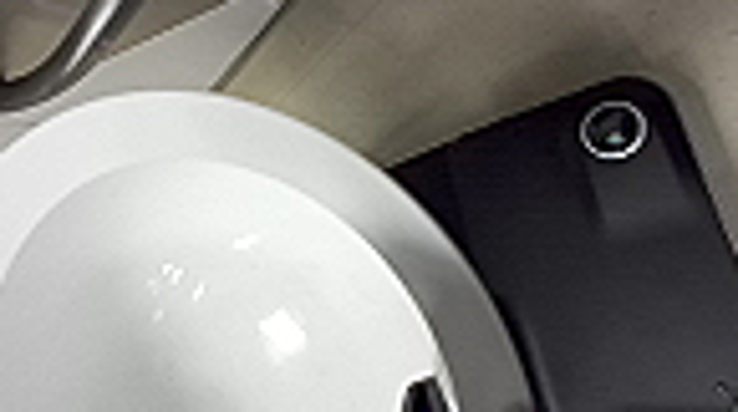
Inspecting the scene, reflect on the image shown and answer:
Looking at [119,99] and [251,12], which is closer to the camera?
[119,99]

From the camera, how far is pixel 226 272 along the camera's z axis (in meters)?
0.19

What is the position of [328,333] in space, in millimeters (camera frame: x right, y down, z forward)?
(-16, 52, 188)

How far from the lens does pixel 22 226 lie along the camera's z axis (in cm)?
18.4

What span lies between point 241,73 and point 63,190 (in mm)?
1022

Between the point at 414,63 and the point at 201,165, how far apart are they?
2.369 ft

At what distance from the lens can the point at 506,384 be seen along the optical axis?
0.17 meters

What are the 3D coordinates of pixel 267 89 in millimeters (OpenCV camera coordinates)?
(-237, -276, 1088)

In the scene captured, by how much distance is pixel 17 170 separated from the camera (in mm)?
187

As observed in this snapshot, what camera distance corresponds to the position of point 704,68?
1.924ft

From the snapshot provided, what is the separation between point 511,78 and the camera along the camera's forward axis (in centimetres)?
74.8

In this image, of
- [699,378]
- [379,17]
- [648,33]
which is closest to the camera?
[699,378]

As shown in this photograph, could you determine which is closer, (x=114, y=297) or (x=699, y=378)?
(x=114, y=297)

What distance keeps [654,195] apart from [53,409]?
43.0cm

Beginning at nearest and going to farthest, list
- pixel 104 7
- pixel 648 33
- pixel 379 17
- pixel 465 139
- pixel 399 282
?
pixel 399 282
pixel 104 7
pixel 465 139
pixel 648 33
pixel 379 17

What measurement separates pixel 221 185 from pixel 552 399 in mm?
391

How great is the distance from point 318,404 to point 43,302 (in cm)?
11.3

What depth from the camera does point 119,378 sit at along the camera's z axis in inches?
7.29

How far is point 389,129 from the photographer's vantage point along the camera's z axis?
89.1 cm

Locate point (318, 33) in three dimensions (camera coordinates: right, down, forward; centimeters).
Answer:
(-10.6, -36.7, 97.2)

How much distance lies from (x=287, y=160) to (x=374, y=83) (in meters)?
0.76

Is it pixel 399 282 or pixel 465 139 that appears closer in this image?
pixel 399 282

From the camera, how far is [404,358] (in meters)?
0.18
